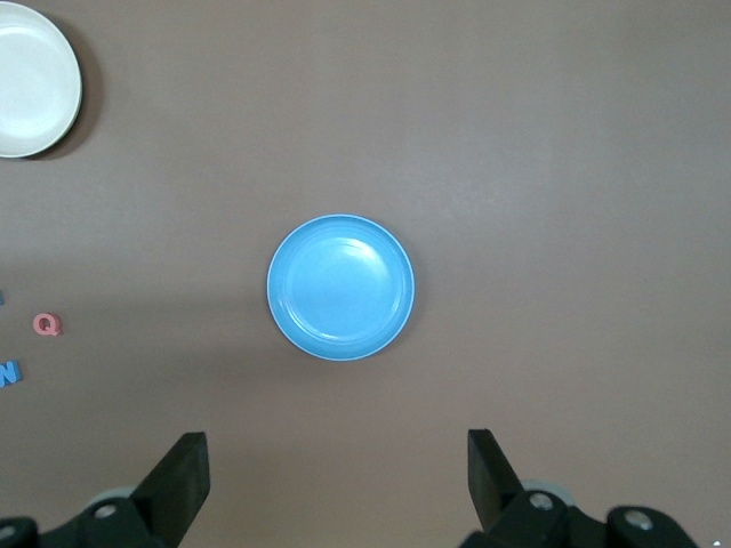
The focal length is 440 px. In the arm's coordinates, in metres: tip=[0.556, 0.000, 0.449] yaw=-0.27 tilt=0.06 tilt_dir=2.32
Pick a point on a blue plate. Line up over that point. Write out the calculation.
Blue plate: pixel (340, 274)
Where the gripper would land: (374, 292)
Error right in the picture ≈ -0.046 m
Error up in the picture ≈ 0.025 m
Picture right, in the arm's axes = (cos(yaw), sin(yaw)) = (cos(-0.27), sin(-0.27)) = (0.964, -0.267)
Picture up, in the arm's axes = (-sin(yaw), cos(yaw)) = (0.267, 0.964)
Move = error right × picture right + error up × picture up = -0.046 × (0.964, -0.267) + 0.025 × (0.267, 0.964) = (-0.038, 0.036) m
Goal = tip + move = (0.556, 0.000) + (-0.038, 0.036) = (0.518, 0.036) m
Length of the move = √((-0.038)² + 0.036²) = 0.052 m
Lined up before the move (within 0.02 m)? 0.052 ≥ 0.02, so no
